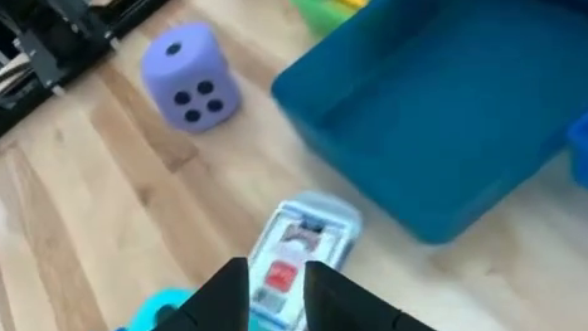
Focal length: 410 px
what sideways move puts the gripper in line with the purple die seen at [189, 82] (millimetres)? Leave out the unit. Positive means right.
-57
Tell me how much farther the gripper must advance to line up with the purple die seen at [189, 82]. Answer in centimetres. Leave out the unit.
31.1
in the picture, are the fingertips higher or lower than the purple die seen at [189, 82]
lower
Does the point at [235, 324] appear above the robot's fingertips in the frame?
no
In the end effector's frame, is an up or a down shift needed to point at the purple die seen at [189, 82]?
up
